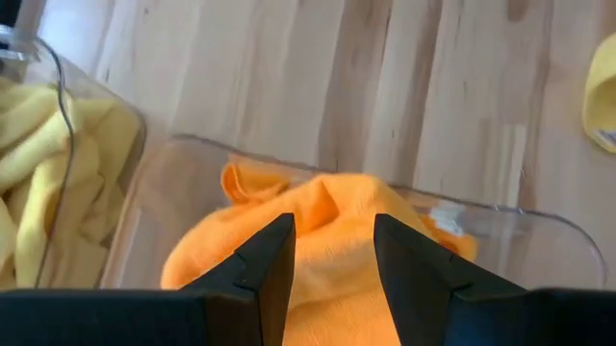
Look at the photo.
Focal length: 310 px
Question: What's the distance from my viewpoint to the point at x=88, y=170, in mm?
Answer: 226 mm

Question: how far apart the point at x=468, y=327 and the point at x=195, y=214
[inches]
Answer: 10.2 in

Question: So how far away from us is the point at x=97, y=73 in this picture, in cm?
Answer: 29.8 cm

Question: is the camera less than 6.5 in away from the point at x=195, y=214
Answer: no

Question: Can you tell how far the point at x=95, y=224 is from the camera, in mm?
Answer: 248 mm

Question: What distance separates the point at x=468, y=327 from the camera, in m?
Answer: 0.055 m

